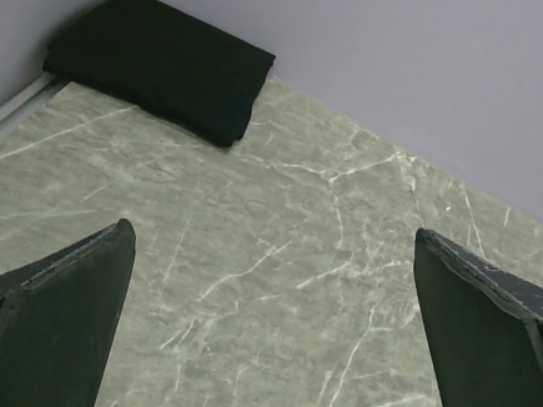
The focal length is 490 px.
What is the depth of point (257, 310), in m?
0.44
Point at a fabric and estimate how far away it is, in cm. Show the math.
Position in the image: (136, 50)
Edge pixels: (74, 23), (253, 102)
Size in pixels = sqrt((253 - 74)**2 + (102 - 23)**2) = 196 px
True size ~ 23.1 cm
Depth = focal length * true size / size in pixels = 490 * 23.1 / 196 = 57.8 cm
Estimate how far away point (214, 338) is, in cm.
40.5
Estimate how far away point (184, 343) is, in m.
0.39
